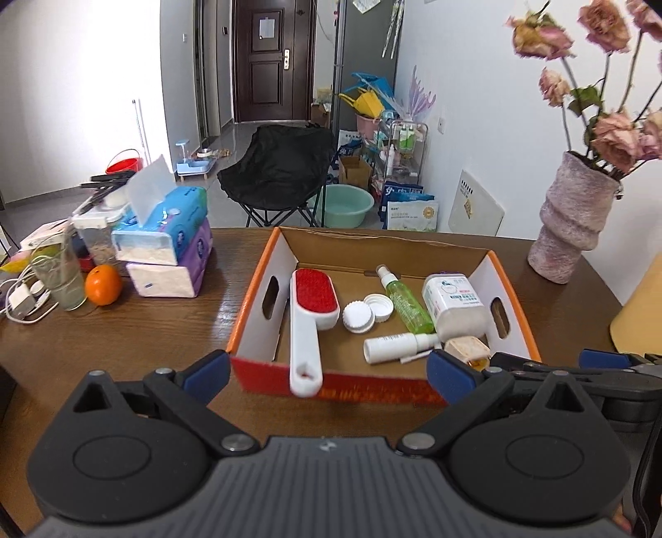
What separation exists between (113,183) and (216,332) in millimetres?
268

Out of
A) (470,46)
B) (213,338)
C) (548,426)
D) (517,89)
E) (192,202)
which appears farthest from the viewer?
(470,46)

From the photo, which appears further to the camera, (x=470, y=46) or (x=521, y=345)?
(x=470, y=46)

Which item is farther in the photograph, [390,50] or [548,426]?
[390,50]

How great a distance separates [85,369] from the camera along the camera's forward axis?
304 millimetres

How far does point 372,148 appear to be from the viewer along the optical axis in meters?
2.188

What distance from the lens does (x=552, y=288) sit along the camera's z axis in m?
0.482

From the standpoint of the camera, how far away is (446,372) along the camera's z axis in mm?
116

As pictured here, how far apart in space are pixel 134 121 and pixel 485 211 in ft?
8.883

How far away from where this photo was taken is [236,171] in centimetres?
148.4

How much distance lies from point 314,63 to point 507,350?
178.81 inches

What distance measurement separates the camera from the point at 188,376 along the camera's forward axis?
0.100 metres

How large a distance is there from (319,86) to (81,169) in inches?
129.77

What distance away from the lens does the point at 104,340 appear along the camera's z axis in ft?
1.129

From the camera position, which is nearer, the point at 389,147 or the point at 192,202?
the point at 192,202

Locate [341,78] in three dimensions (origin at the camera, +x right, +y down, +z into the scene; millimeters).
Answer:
(109, -1800, 2414)

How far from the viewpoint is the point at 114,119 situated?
196.6 cm

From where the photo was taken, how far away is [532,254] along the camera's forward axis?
1.719 ft

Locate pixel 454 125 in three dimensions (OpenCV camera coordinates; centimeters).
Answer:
(67.0, -80.5, 142.0)

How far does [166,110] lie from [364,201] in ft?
6.058

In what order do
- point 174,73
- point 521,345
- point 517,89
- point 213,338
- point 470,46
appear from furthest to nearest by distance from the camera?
point 174,73 → point 470,46 → point 517,89 → point 213,338 → point 521,345

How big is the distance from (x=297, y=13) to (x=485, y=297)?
4.581 metres

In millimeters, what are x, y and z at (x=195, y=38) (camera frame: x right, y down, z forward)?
(-1413, -2510, 2322)
